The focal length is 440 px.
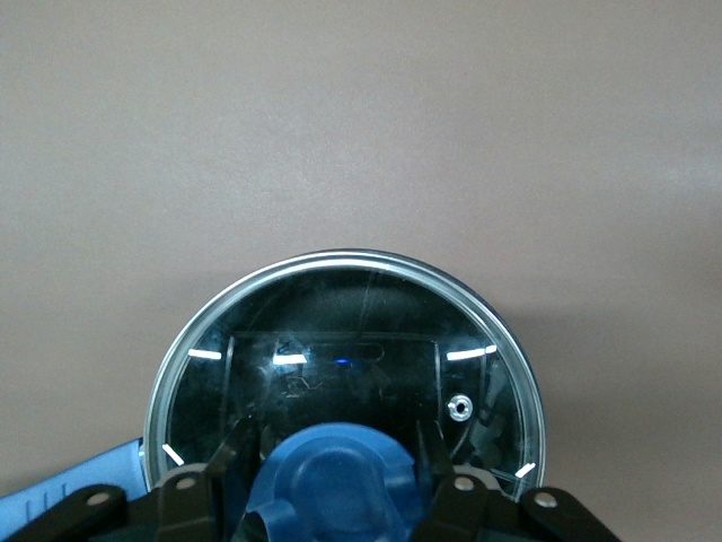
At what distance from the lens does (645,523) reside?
0.28 metres

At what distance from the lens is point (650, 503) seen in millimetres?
277

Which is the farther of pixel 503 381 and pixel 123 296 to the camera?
pixel 123 296

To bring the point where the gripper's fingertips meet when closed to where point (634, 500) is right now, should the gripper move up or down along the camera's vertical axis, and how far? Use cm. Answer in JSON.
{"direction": "down", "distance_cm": 8.1}

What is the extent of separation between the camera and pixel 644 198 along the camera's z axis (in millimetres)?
265

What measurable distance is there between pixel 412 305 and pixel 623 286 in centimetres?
16.3

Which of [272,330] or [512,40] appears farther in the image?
[512,40]

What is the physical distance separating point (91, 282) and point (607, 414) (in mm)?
332

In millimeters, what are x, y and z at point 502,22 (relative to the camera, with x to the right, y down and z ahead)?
(82, -151, 258)

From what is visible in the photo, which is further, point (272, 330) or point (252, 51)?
point (252, 51)

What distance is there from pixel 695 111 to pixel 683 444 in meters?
0.21

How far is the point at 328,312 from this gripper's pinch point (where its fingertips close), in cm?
5.1

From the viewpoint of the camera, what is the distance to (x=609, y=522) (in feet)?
0.91

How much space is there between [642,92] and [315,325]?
0.24 meters

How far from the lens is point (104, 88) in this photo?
0.26 meters

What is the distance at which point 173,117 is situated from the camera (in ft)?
0.86

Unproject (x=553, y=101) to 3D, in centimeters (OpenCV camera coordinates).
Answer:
(11.3, -10.5, 26.1)

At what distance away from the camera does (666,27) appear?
0.26 m

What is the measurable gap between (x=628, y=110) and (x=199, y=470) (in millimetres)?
292

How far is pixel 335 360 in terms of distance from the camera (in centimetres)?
18.0

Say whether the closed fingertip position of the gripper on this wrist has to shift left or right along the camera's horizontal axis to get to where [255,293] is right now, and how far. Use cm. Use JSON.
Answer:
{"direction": "left", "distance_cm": 3.5}

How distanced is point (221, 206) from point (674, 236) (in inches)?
10.92

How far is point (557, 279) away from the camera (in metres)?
0.27

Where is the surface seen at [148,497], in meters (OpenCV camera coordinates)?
(-0.057, 0.059, 0.115)

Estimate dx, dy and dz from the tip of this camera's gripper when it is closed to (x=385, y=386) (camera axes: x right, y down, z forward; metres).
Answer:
(0.019, -0.017, 0.014)
